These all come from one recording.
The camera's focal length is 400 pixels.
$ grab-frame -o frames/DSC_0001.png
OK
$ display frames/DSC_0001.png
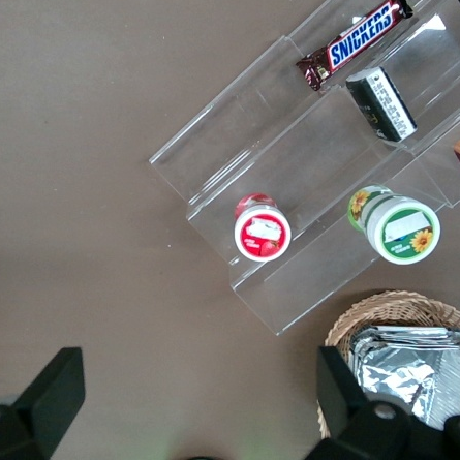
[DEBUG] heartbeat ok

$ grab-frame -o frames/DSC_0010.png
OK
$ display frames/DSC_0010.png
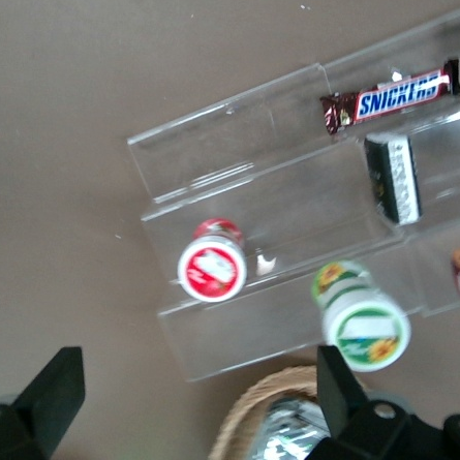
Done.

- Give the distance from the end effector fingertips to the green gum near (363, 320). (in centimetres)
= 15.6
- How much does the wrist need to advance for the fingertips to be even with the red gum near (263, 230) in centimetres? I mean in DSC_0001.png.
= 23.8
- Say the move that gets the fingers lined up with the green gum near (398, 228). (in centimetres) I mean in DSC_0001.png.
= 14.8 right, then 1.9 up
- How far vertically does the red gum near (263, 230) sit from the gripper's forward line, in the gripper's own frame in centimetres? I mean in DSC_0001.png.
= 0.5 up
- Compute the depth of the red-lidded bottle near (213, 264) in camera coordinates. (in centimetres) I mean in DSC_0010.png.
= 33.0
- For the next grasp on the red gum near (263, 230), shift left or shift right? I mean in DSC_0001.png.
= right
